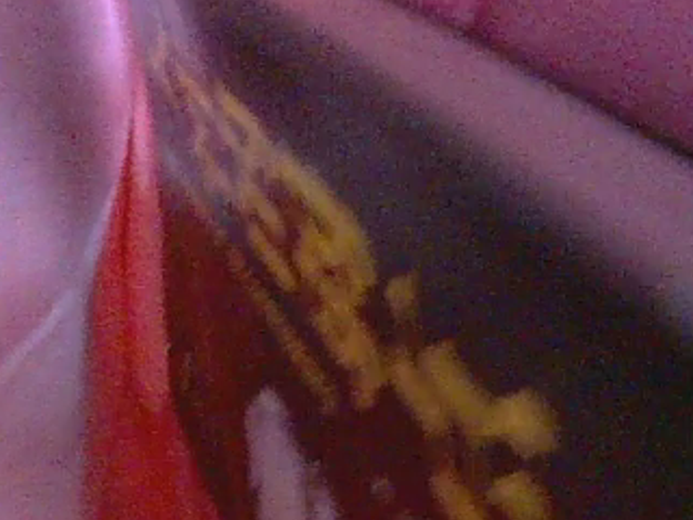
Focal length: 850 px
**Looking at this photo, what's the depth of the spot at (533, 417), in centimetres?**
7.2 centimetres

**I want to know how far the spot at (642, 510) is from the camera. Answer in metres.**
0.060 metres

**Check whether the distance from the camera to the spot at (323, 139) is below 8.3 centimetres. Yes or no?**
no

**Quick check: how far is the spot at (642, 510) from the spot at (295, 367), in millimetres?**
72 millimetres

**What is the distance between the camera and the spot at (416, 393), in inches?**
3.6 inches

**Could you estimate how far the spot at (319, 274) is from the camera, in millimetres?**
110 millimetres

